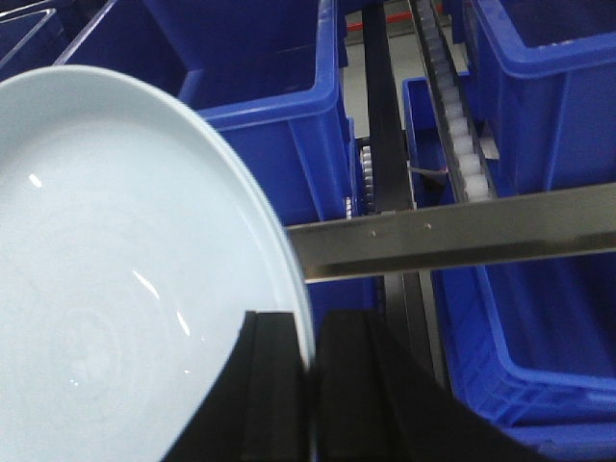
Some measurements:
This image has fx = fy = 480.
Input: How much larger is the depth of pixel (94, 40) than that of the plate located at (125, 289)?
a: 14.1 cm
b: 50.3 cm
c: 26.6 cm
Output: b
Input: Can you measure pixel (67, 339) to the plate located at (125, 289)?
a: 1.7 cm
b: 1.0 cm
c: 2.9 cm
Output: c
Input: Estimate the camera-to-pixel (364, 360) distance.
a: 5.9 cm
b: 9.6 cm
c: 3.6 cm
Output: b
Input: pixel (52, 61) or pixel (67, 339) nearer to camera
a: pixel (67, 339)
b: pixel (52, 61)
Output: a
